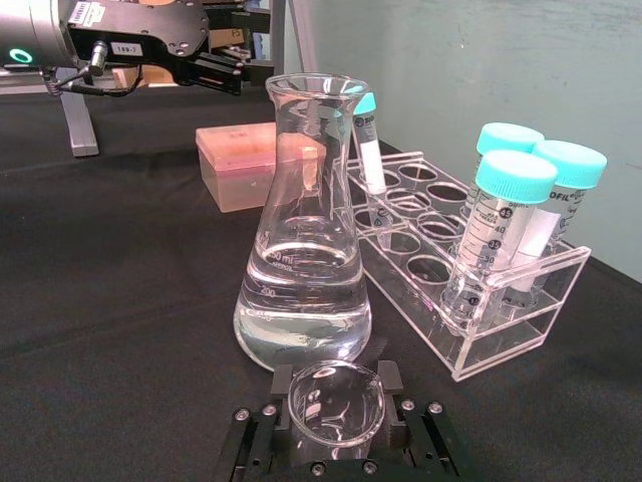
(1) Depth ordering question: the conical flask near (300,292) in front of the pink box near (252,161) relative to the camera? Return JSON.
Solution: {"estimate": true}
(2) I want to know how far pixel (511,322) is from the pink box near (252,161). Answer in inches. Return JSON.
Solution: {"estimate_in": 9.7}
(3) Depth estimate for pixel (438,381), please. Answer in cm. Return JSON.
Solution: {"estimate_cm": 22.8}
